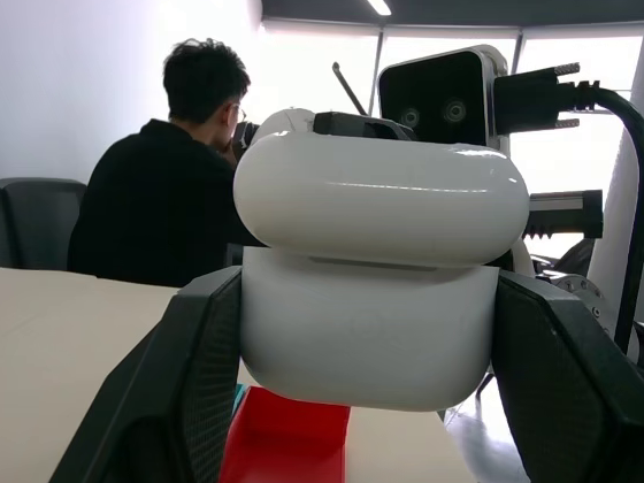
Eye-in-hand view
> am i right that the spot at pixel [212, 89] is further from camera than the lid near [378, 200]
yes
